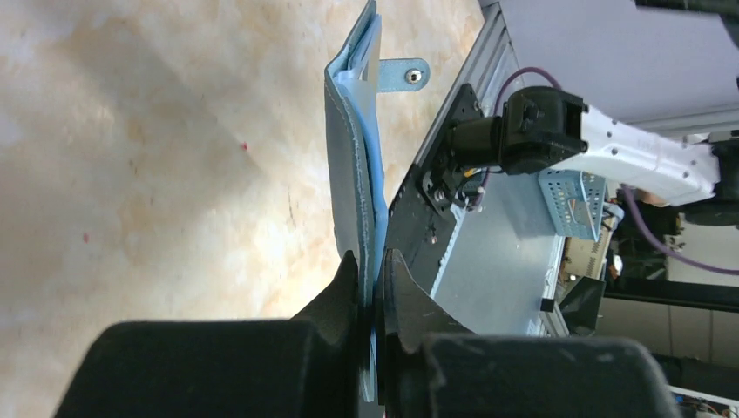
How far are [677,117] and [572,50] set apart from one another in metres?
0.222

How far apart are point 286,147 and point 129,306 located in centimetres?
15.0

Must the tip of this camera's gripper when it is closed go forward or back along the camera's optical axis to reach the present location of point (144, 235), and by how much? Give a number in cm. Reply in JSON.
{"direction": "forward", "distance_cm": 6.7}

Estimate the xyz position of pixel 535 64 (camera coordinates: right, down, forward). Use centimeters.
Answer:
(29.6, -26.8, 69.4)

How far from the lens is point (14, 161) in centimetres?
17.4

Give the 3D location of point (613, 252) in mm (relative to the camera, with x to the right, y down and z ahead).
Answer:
(2563, 464, 4017)

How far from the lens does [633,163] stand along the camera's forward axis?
0.403 metres

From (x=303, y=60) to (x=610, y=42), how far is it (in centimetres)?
55.6

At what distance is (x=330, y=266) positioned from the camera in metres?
0.331

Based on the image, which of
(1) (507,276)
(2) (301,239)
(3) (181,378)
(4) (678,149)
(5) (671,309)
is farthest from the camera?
(5) (671,309)

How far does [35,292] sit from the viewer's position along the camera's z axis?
17.9cm

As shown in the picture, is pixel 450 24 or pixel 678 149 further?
pixel 450 24

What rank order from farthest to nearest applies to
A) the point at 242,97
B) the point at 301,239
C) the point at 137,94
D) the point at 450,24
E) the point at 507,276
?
the point at 507,276, the point at 450,24, the point at 301,239, the point at 242,97, the point at 137,94

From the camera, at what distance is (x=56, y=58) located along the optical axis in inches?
7.33

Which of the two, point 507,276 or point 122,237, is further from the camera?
point 507,276

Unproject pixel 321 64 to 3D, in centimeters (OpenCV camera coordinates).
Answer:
(-4.7, -12.5, 32.5)

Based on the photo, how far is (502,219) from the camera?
627mm

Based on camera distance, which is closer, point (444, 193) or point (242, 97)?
point (242, 97)

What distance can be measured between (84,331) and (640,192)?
0.563 m

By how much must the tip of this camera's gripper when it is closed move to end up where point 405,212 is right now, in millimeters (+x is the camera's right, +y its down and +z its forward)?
(33, -16, 267)

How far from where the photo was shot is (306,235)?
310mm

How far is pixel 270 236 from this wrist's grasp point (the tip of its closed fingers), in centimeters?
15.6

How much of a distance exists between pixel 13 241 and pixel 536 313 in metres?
0.798

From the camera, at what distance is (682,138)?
66.0 centimetres

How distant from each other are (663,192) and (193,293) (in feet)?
1.664

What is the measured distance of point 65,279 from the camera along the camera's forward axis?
0.617 feet

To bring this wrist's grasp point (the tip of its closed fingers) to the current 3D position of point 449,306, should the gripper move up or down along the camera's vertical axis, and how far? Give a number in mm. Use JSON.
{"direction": "down", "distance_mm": 107}
